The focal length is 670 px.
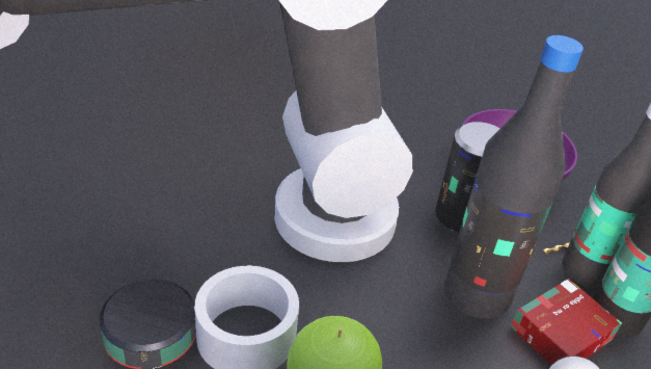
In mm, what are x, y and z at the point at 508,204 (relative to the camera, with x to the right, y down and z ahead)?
(166, 18, 603)

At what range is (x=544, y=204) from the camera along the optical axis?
23.84 inches

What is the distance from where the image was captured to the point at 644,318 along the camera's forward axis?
2.230 feet

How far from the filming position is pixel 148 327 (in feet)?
2.019

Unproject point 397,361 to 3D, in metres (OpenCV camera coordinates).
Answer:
(0.070, 0.172, 0.651)

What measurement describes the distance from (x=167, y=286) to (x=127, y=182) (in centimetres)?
21.0

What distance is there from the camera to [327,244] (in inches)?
28.58

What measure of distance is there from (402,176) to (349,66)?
143 mm

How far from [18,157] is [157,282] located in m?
0.301

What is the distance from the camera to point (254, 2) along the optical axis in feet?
4.022

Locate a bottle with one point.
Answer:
(621,193)

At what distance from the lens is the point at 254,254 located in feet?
2.446

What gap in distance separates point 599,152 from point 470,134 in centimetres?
32.0

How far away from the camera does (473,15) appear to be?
1.281 m

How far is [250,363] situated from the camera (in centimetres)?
61.1
